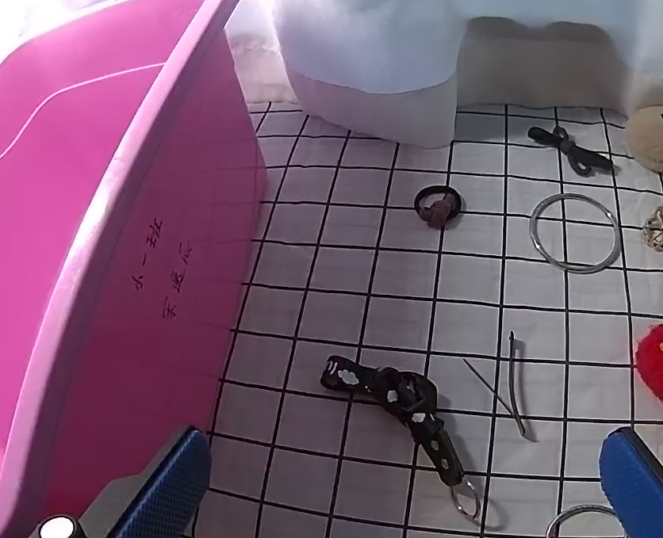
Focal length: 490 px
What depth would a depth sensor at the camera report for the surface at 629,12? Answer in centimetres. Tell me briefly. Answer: 29.2 cm, roughly.
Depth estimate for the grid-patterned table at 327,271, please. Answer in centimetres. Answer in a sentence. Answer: It's 37.0 cm away.
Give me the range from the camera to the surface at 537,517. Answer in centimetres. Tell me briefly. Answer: Roughly 25.0 cm from the viewpoint.
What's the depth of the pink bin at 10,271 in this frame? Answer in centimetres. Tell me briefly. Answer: Roughly 36.7 cm.
